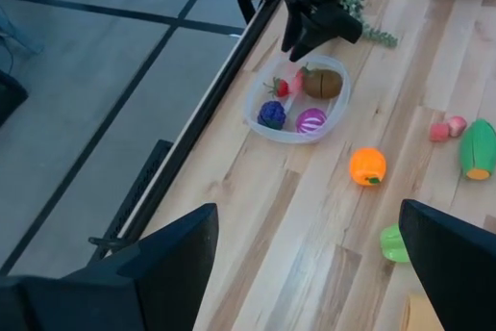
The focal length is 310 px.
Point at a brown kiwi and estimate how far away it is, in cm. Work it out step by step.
Location: (321, 79)
Opposite edges: (303, 84), (341, 84)
Size in the image = 341 − 303 = 38 px
True size ≈ 6.5 cm
Depth = focal length × true size ÷ size in the image = 310 × 6.5 ÷ 38 = 53.0 cm
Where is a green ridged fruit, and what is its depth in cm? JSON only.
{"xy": [480, 147], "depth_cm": 41.6}
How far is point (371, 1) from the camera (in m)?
0.639
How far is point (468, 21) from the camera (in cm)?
55.6
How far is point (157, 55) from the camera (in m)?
2.092
